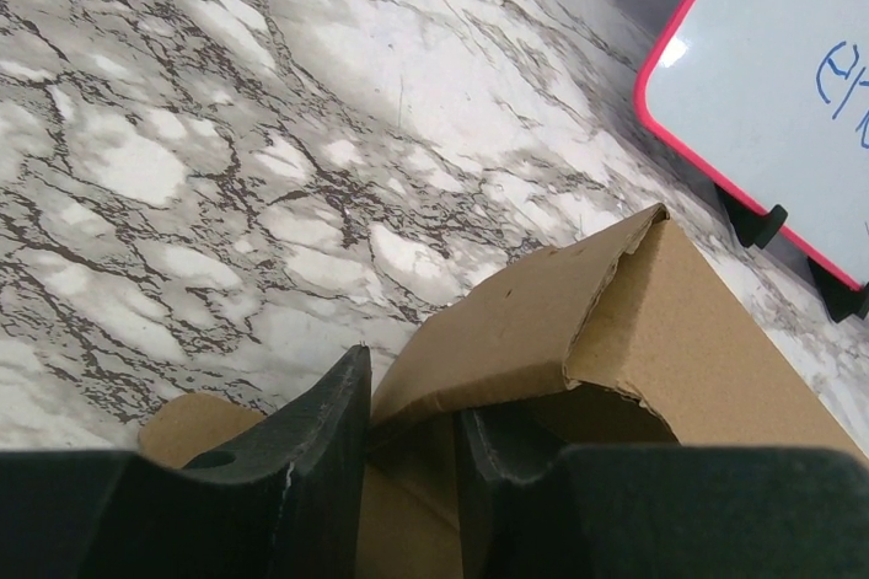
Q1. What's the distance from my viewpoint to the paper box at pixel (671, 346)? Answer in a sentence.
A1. From where the picture was taken, the paper box at pixel (671, 346) is about 93 millimeters away.

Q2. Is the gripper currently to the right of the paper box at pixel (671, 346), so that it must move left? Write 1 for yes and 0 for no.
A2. 0

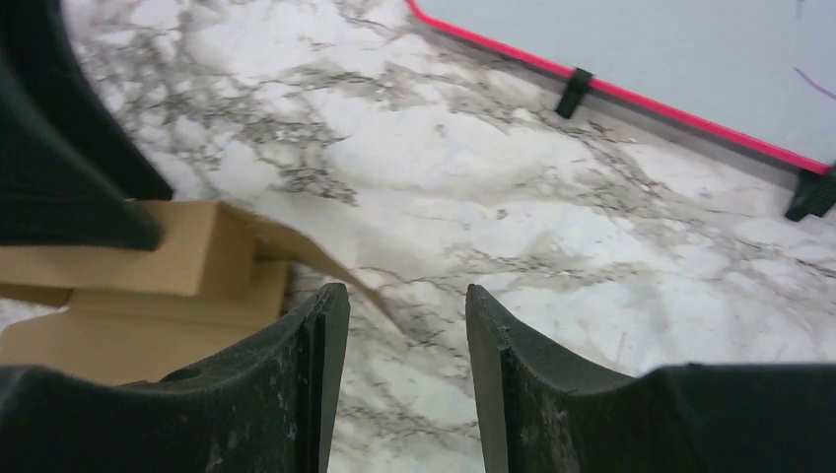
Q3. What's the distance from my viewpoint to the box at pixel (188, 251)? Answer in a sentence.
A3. From where the picture was taken, the box at pixel (188, 251) is about 218 millimeters away.

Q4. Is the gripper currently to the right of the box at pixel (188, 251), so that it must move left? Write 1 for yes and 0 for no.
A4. 1

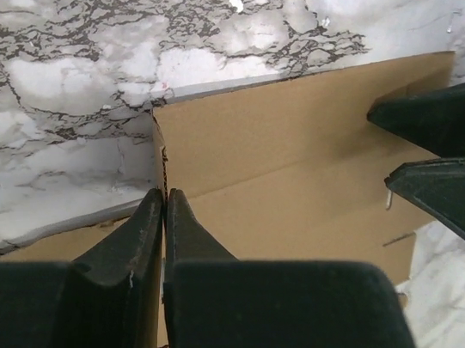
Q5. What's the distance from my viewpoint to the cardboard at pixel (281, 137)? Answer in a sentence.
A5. From where the picture was taken, the cardboard at pixel (281, 137) is about 201 millimeters away.

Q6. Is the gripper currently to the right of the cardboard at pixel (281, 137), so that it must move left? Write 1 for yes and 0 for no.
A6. 0

